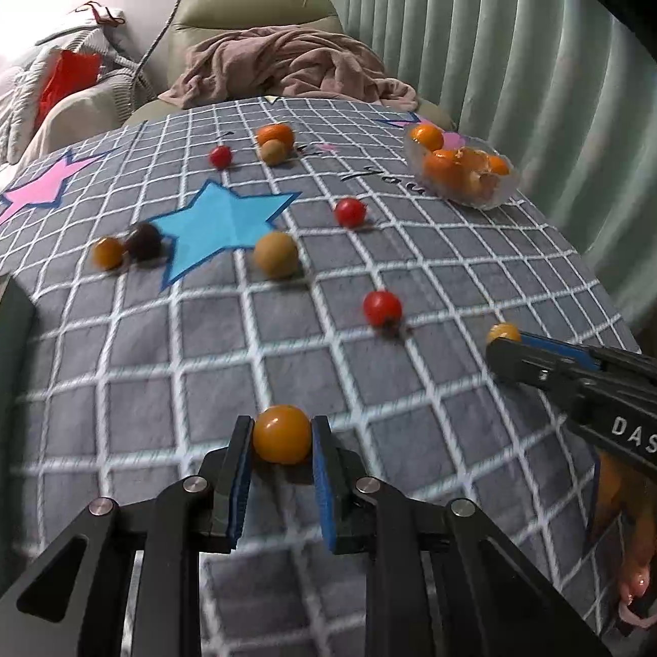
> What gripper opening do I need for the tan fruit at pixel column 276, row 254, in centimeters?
2.6 centimeters
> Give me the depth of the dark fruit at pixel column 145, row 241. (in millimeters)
179 millimeters
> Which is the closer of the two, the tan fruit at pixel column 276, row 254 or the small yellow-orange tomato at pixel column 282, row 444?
the small yellow-orange tomato
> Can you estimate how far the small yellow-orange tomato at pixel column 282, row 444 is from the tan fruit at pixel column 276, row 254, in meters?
0.102 meters
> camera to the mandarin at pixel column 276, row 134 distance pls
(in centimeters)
25.6 centimeters
